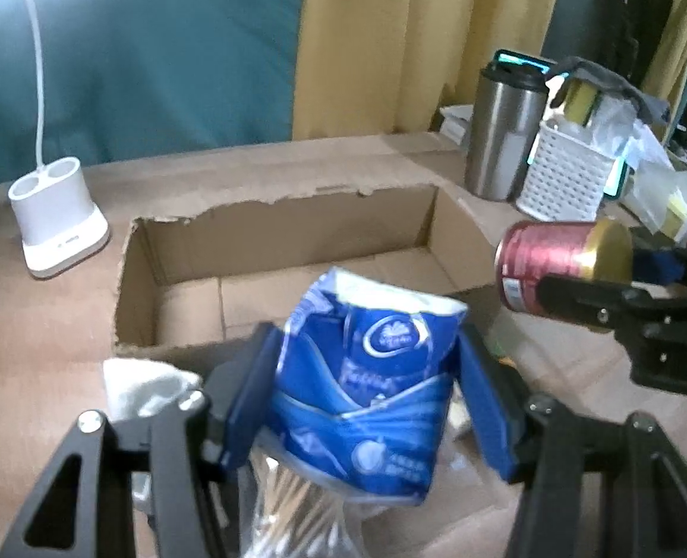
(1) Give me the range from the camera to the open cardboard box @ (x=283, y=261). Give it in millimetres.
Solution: about 304 mm
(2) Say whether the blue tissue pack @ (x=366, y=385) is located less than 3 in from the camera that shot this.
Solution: no
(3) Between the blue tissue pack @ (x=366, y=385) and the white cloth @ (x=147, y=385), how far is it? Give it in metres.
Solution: about 0.103 m
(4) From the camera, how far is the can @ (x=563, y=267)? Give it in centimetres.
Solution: about 13.9 cm
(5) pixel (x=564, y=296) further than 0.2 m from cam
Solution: no
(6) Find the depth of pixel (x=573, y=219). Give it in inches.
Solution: about 14.0 in
